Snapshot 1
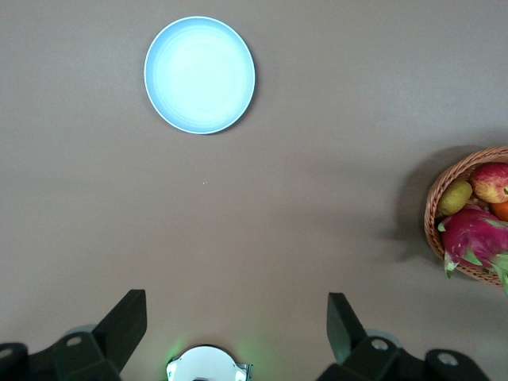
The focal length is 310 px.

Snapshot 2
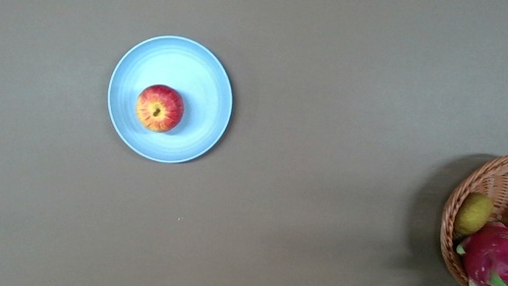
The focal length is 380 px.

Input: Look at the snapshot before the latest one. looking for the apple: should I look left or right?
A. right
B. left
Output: A
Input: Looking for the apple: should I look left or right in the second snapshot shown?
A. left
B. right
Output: A
